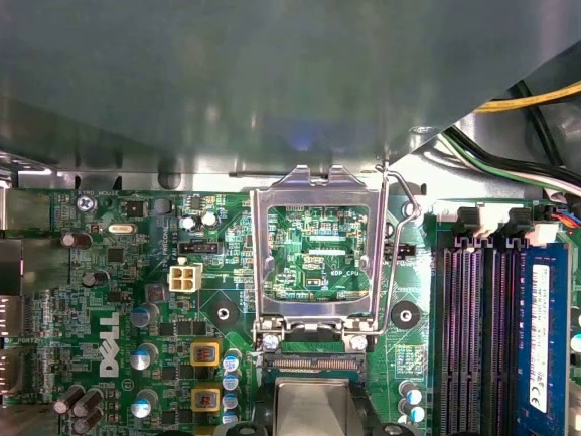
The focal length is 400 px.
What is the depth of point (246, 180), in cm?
17.1
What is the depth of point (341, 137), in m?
0.11
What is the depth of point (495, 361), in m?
0.16
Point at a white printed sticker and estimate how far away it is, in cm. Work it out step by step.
Location: (539, 359)
Edges: (538, 409), (541, 265)
Apparent size = √((541 − 538)² + (409 − 265)²) = 144 px
Actual size ≈ 5.3 cm
Depth = focal length × actual size ÷ apparent size = 400 × 5.3 ÷ 144 = 14.7 cm
